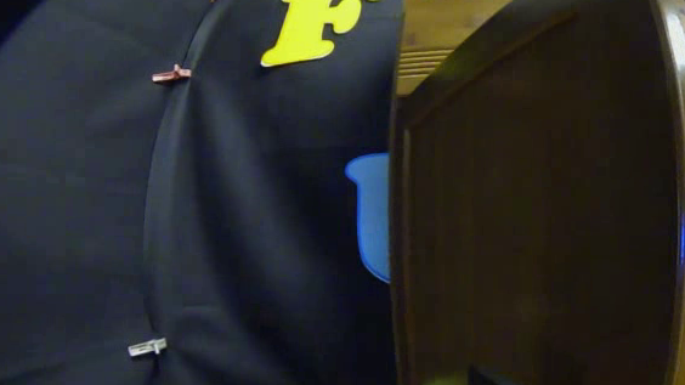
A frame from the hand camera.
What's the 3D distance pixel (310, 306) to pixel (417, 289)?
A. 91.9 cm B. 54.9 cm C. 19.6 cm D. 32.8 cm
B
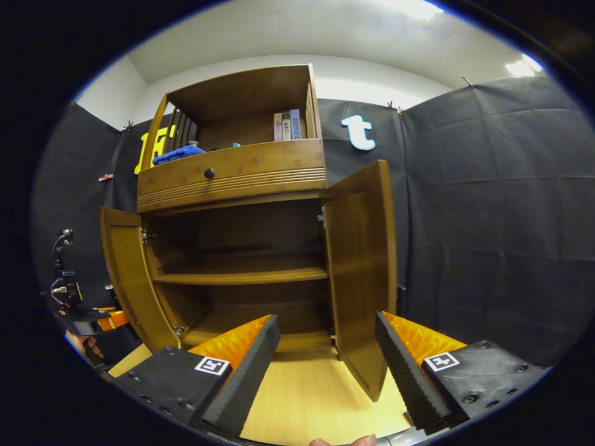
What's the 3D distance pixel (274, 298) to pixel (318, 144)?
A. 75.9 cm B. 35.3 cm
A
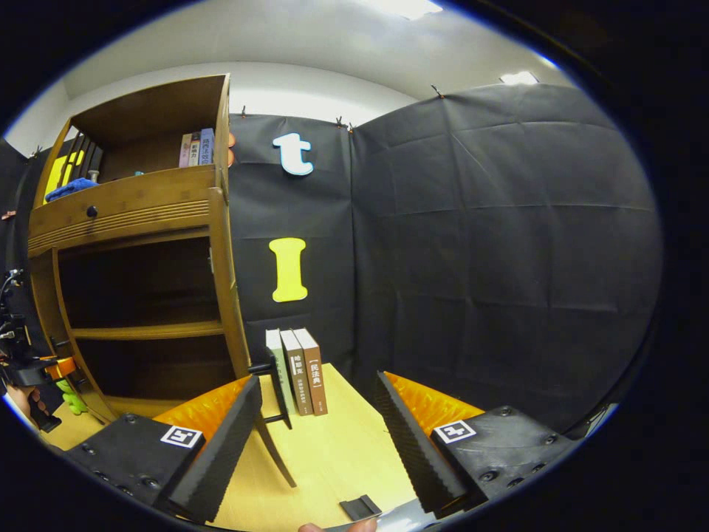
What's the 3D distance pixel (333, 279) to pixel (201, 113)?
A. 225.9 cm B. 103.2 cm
B
